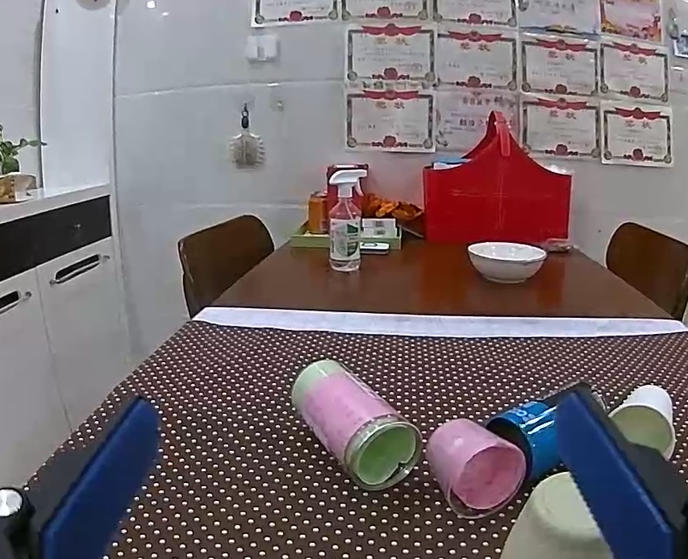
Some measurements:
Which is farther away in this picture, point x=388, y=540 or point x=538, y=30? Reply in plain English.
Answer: Between point x=538, y=30 and point x=388, y=540, the one that lies farther from the camera is point x=538, y=30.
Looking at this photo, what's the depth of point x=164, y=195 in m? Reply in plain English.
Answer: Along the camera's viewing axis, point x=164, y=195 is 1.64 meters out.
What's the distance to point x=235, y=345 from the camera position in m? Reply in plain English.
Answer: Looking through the camera, point x=235, y=345 is about 0.70 meters away.
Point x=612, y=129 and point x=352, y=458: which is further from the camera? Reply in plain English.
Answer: Comparing point x=612, y=129 with point x=352, y=458, the object at greater depth is point x=612, y=129.
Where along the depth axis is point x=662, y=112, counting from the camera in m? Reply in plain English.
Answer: The z-distance from the camera to point x=662, y=112 is 1.34 meters.
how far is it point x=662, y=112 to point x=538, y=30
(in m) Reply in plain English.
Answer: The distance separating point x=662, y=112 and point x=538, y=30 is roughly 0.51 meters.
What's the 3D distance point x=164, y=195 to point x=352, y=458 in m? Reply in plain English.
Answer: The distance of point x=164, y=195 from point x=352, y=458 is about 1.48 meters.
